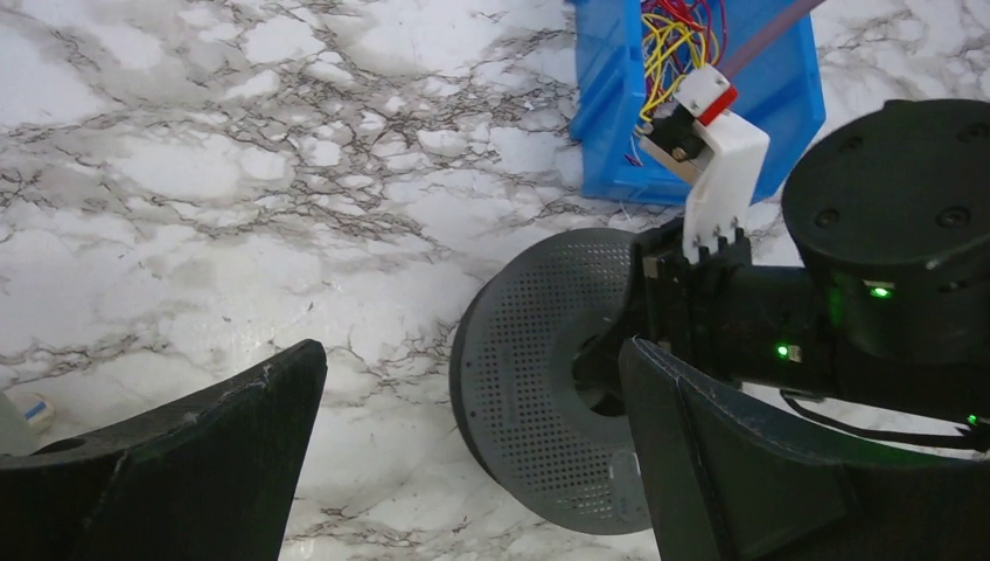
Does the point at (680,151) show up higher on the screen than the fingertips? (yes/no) Yes.
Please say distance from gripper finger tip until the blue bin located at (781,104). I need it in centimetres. ~35.6 centimeters.
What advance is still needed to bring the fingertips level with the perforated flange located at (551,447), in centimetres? ~4.3 centimeters.
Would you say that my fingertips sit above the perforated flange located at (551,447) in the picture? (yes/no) Yes.
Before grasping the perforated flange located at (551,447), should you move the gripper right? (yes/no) Yes.
